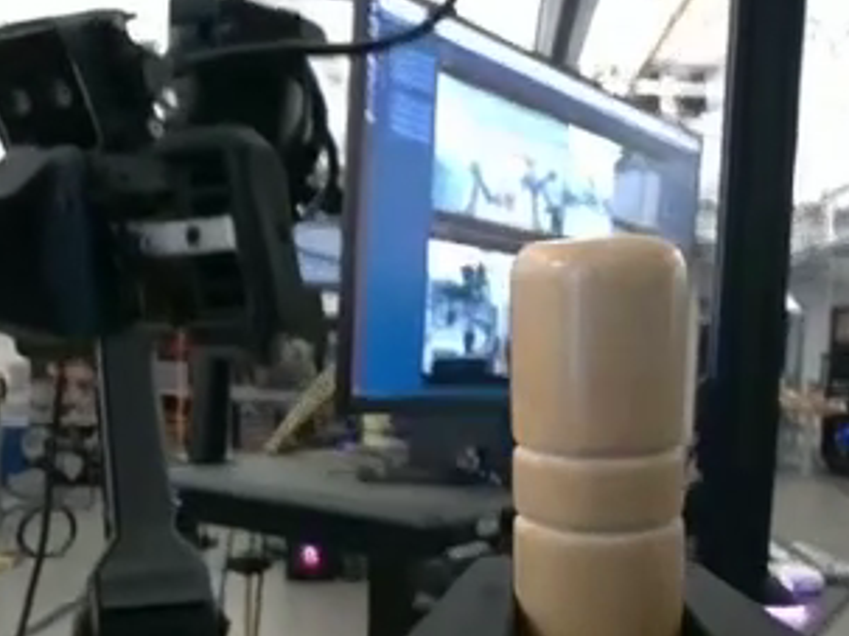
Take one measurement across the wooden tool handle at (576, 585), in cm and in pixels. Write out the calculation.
Actual size ≈ 1.7 cm
Opposite edges: (514, 585), (685, 585)
Size in the image = 685 - 514 = 171 px
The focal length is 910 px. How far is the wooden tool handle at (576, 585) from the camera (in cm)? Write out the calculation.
Depth = focal length × actual size / size in the image = 910 × 1.7 / 171 = 9.0 cm
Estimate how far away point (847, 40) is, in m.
4.779
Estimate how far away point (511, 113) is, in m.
1.024
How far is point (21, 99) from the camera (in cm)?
30.7
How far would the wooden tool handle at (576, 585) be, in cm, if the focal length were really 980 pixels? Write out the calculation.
Depth = focal length × actual size / size in the image = 980 × 1.7 / 171 = 9.7 cm
